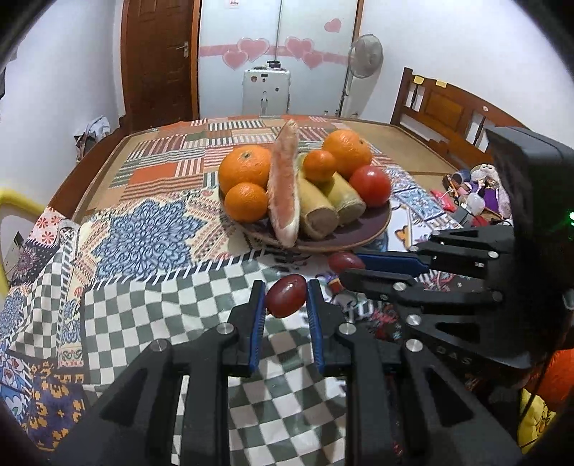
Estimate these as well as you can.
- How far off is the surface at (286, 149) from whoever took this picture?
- 16.9 centimeters.
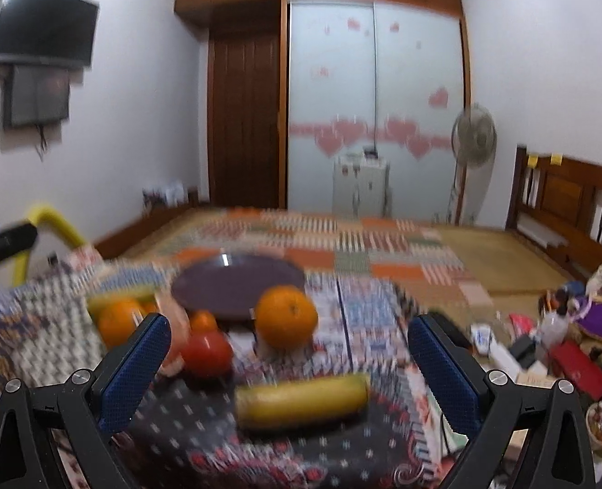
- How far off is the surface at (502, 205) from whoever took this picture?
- 150.9 centimeters.
